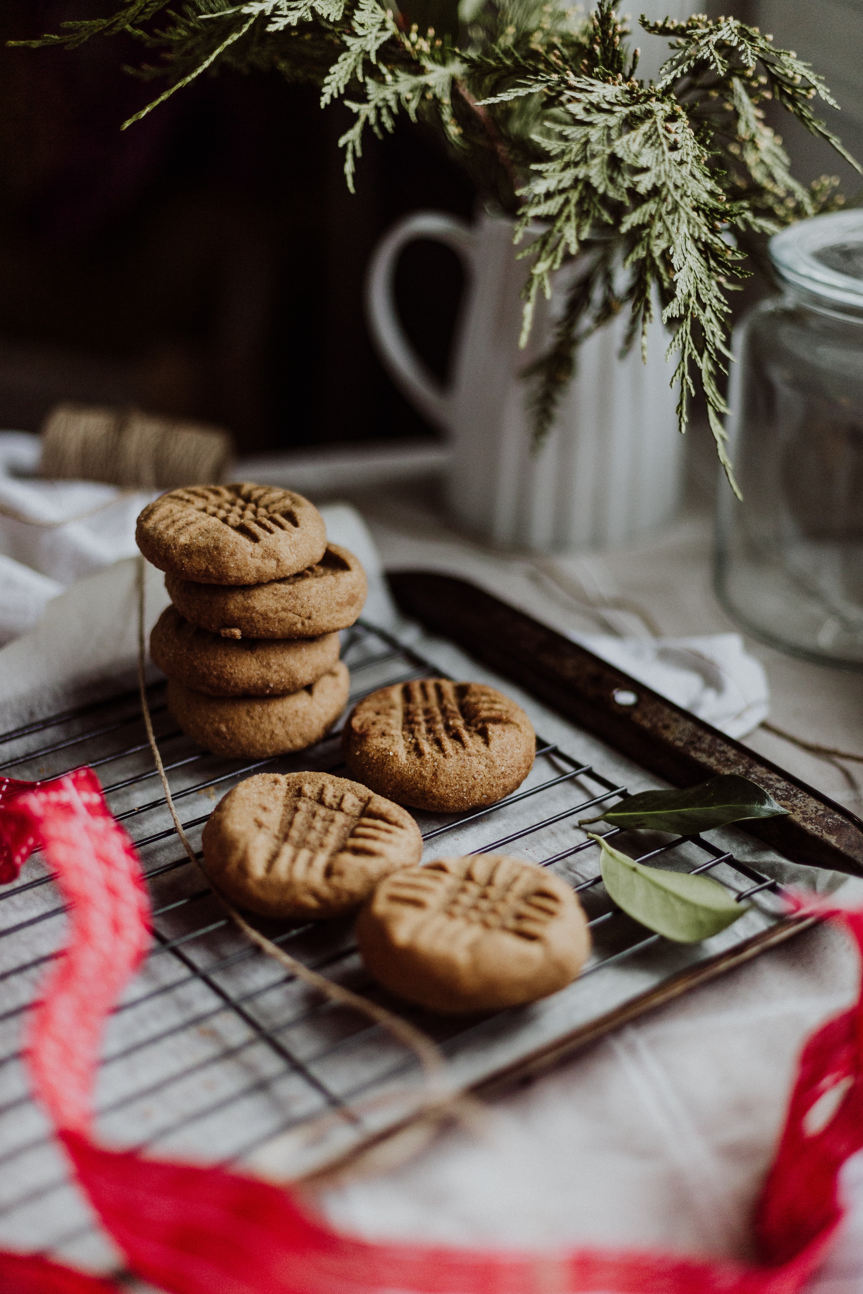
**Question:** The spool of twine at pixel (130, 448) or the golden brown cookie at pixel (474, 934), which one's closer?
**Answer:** the golden brown cookie

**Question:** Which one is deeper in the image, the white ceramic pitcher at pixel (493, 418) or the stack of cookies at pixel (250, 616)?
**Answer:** the white ceramic pitcher

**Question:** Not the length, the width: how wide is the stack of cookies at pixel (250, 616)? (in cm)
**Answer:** 7.3 centimetres

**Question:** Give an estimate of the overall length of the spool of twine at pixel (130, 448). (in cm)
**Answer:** 8.5 centimetres

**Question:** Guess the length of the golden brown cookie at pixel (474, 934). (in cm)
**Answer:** 6.7 centimetres

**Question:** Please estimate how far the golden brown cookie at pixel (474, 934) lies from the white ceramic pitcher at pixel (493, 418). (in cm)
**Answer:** 30.7 centimetres

